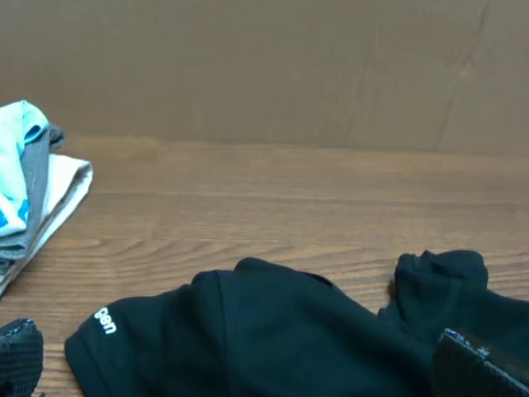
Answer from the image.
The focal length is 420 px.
- Taking the black cloth at (253, 347) as the reference point, is the white logo at (102, 314) to the right or to the left in the picture?
1) right
2) left
- 2) left
- Does a forward move of 4 cm take the gripper's fingertips past the black cloth at (253, 347)?
1) No
2) Yes
- 1) No
